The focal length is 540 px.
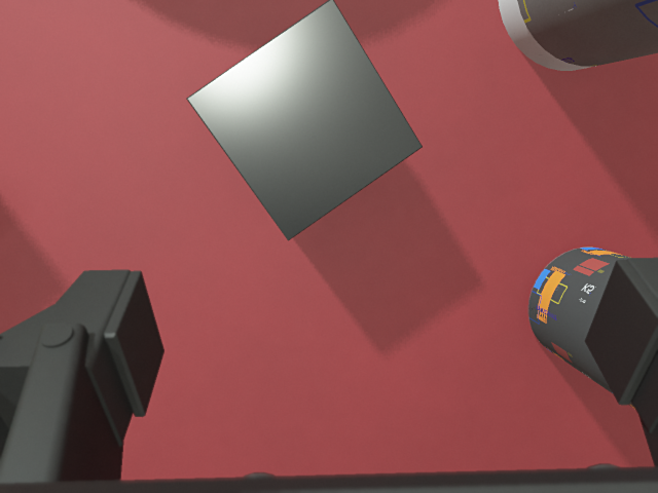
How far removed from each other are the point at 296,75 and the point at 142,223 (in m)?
0.094

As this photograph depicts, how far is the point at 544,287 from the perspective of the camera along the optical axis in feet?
0.773

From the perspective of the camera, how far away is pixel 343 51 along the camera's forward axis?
0.164 m

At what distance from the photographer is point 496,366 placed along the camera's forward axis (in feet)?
0.831

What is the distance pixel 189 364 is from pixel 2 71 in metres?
0.134

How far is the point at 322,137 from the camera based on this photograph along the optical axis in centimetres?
16.8

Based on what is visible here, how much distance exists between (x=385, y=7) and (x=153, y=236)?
13.1 cm

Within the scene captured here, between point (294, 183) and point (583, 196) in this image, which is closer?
point (294, 183)

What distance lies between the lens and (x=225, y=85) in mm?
160

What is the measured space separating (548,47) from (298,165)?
0.116 m

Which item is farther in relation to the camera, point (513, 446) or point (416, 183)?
point (513, 446)

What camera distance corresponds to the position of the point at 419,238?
0.235 meters

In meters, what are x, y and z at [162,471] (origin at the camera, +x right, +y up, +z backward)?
(-0.073, -0.100, -0.237)

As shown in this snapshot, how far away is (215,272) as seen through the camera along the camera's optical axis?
0.224 m

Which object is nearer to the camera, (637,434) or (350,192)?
(350,192)

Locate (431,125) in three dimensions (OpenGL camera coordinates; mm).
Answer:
(43, 51, -227)

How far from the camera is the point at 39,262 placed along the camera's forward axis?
0.697ft
